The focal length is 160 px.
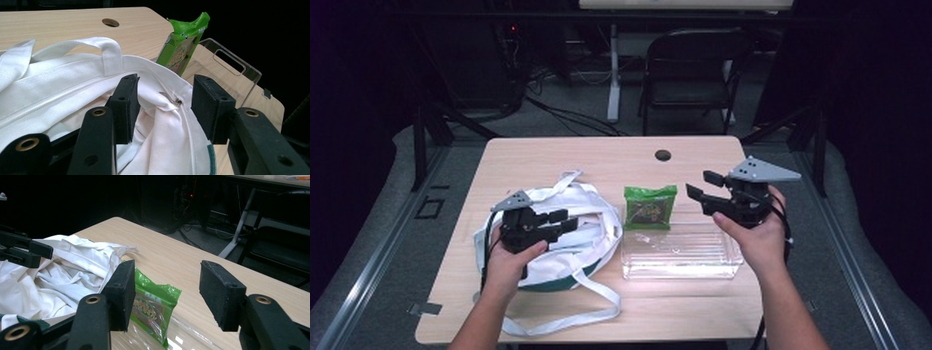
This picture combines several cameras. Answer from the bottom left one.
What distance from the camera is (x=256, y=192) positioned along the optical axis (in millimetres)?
1299

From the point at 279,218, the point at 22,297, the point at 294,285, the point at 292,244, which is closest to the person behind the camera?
the point at 22,297

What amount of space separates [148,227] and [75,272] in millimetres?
1428

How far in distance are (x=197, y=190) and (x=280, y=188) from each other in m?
0.999

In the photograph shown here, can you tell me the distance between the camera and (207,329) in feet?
1.088

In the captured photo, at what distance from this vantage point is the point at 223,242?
5.366ft

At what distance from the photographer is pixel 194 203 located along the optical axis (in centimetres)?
187.8

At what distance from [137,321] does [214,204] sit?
2029mm

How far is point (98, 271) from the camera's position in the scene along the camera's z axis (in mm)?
381

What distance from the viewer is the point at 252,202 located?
1.362 m

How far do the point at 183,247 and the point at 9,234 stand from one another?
0.453 meters

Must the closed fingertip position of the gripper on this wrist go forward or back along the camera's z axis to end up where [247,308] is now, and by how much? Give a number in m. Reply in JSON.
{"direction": "back", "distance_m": 0.047}

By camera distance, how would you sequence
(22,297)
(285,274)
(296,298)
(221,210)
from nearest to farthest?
1. (22,297)
2. (296,298)
3. (285,274)
4. (221,210)

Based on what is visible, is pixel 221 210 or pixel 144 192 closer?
pixel 144 192

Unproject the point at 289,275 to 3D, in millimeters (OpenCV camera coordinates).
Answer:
(1114, 108, 1307)

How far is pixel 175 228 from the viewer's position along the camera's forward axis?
180.4 centimetres

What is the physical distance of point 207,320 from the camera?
348 millimetres

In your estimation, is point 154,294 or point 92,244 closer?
point 154,294

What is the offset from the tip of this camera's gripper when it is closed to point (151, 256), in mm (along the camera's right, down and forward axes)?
(-19, -26, 407)

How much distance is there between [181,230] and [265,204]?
1.031 metres

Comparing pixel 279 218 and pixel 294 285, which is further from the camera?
pixel 294 285

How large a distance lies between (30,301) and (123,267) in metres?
0.387

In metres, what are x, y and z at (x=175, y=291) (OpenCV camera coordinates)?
(0.027, 0.039, 0.213)

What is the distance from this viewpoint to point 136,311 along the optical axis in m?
0.301

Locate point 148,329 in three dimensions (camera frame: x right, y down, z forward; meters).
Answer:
(-0.013, 0.129, 0.300)

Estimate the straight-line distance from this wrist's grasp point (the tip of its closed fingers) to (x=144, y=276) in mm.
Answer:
138

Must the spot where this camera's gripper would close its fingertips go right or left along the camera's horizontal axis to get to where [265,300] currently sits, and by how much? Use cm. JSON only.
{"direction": "right", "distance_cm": 3.7}
